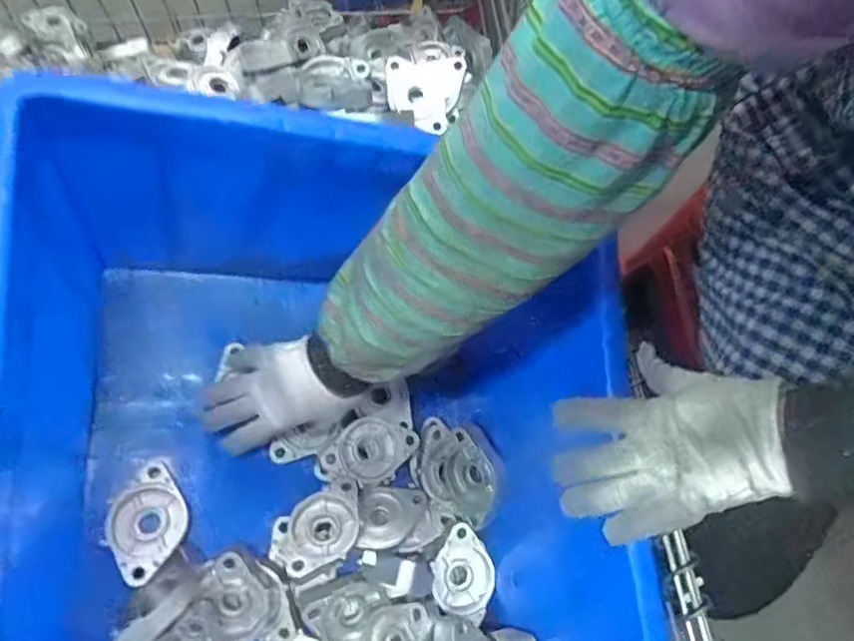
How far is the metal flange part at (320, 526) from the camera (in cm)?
54.6
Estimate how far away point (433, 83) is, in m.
0.67
